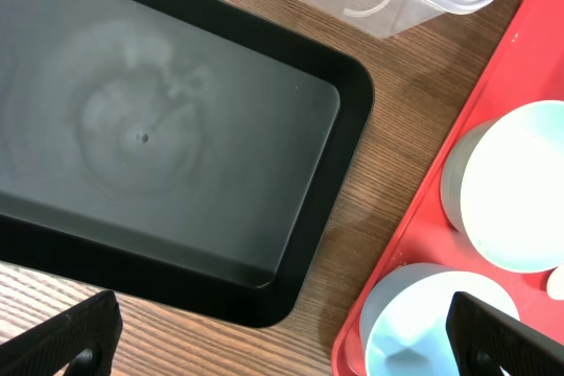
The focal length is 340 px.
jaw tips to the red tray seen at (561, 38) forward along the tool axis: 22 cm
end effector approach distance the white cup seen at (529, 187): 18 cm
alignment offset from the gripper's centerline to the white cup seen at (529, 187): right: 20 cm; down: 5 cm
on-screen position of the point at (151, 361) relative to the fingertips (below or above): below
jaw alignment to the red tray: right: 22 cm; up: 6 cm
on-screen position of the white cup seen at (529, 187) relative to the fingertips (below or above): above
